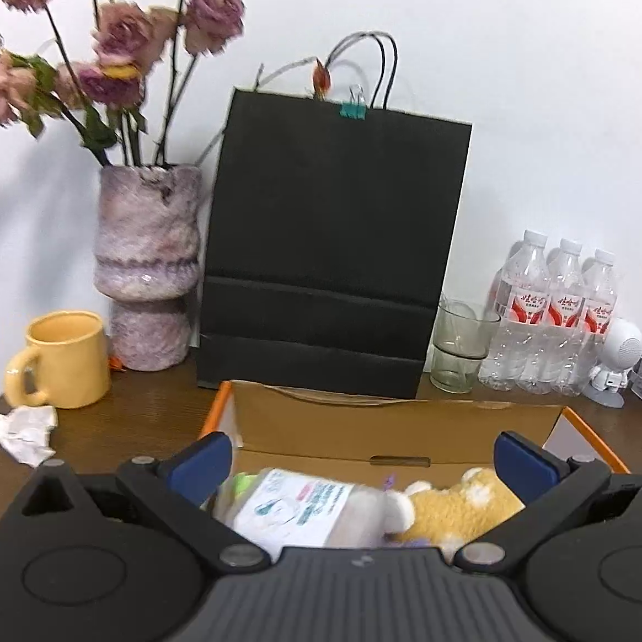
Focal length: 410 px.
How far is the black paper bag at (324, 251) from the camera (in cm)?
43.4
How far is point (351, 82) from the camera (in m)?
0.456
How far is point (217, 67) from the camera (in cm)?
42.9
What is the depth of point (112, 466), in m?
0.299
